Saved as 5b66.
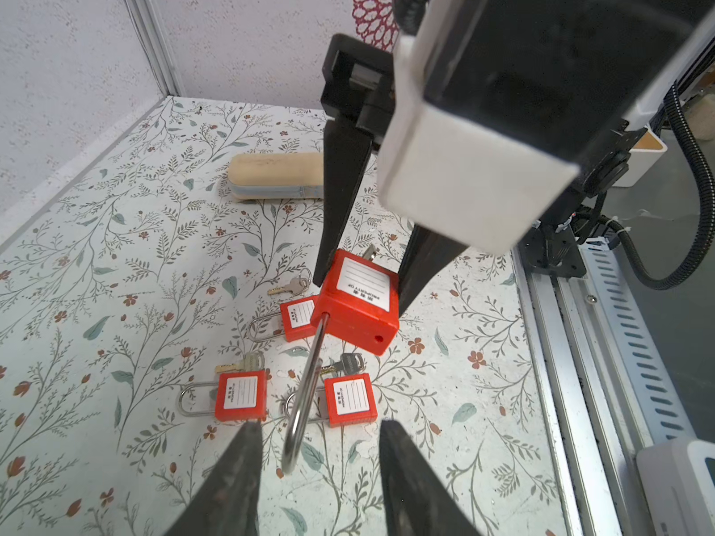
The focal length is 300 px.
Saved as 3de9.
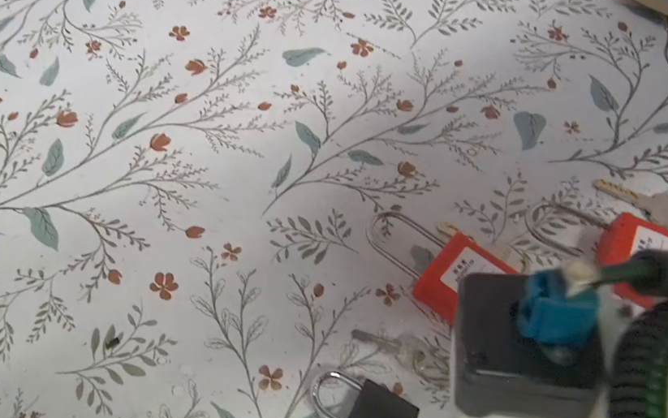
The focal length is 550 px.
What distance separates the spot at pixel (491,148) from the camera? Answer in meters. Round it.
0.41
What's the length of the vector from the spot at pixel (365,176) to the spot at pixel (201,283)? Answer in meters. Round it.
0.13
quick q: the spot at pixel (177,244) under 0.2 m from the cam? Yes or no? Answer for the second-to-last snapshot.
No.
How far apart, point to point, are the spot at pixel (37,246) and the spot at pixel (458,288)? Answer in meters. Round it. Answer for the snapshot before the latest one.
0.59
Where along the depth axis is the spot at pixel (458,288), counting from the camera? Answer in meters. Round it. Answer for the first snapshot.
0.39
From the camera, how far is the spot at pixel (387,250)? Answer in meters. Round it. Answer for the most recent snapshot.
0.35
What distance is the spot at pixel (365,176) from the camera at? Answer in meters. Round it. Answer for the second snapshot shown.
0.38
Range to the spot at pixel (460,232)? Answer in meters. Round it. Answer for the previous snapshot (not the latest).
0.07
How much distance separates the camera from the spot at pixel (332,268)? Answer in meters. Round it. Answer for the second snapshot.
0.34
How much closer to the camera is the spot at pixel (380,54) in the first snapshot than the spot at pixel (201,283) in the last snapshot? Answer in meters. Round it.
0.20
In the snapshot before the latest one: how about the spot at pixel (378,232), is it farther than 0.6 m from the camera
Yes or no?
No.
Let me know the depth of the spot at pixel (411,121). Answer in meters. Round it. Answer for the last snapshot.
0.41
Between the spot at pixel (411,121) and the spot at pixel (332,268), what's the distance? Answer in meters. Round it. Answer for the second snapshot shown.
0.13
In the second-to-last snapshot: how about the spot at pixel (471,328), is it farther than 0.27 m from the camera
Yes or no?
Yes.
